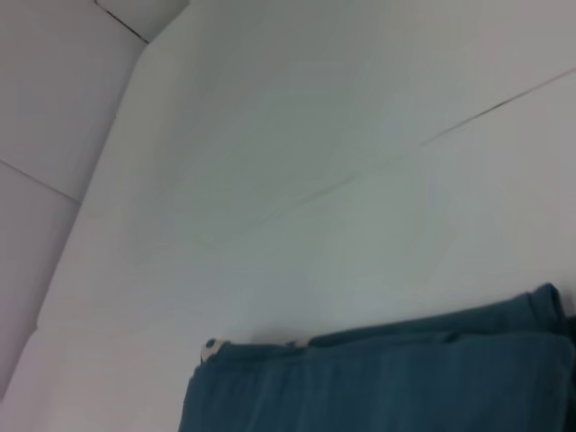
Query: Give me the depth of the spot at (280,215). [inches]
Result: 17.3 in.
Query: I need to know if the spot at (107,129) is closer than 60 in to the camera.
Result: Yes.
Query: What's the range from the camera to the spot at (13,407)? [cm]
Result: 69.0 cm.
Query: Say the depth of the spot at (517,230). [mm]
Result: 274 mm.
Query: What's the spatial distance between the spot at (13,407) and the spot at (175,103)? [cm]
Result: 44.9 cm.
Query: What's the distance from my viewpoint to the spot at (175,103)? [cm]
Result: 77.9 cm.
